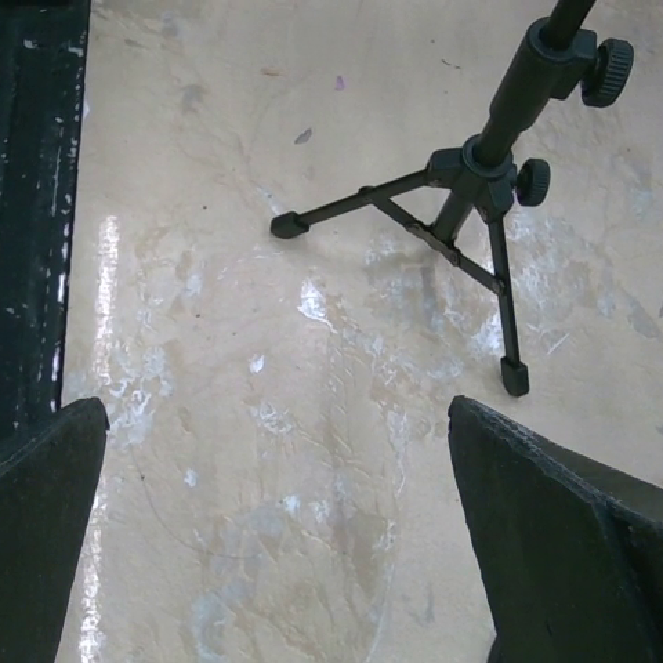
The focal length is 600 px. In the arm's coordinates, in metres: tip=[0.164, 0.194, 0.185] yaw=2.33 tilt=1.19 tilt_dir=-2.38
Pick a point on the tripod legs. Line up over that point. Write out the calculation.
Tripod legs: pixel (471, 207)
Where the gripper would land: (273, 513)
Gap right in the image ≈ 0.098 m
Gap up in the image ≈ 0.139 m
Image right, in the arm's axes = (cos(yaw), sin(yaw)) = (cos(2.33), sin(2.33)) = (-0.688, 0.725)
Image up, in the arm's axes = (-sin(yaw), cos(yaw)) = (-0.725, -0.688)
Move = gap right × image right + gap up × image up = 0.098 × (-0.688, 0.725) + 0.139 × (-0.725, -0.688) = (-0.168, -0.025) m
New position = tip + move = (0.164, 0.194) + (-0.168, -0.025) = (-0.004, 0.169) m
Distance to move = √((-0.168)² + (-0.025)²) = 0.170 m
Already lined up (within 0.02 m)? 0.170 ≥ 0.02, so no
